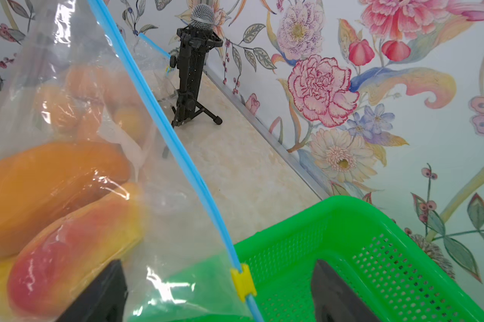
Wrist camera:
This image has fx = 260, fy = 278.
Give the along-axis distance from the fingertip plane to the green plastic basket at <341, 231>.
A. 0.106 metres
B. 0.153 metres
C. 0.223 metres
C
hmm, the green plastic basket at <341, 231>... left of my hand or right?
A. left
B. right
B
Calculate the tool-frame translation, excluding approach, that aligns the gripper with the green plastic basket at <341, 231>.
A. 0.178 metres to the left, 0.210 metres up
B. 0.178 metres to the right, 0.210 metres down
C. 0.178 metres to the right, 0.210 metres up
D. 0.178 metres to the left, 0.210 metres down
B
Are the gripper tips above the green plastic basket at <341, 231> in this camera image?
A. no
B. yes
A
